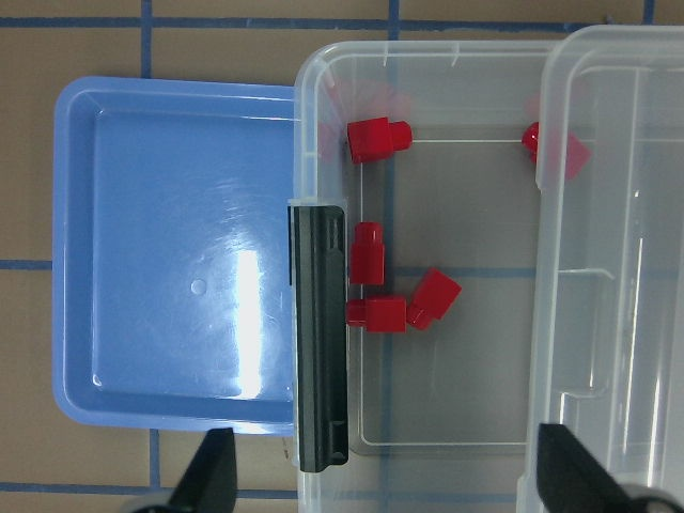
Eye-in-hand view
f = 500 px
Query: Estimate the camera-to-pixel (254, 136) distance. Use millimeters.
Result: 479
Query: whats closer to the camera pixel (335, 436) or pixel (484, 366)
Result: pixel (335, 436)
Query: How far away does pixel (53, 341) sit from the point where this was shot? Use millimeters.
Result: 470
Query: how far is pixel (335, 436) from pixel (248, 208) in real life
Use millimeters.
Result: 245
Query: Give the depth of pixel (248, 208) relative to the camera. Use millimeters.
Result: 485
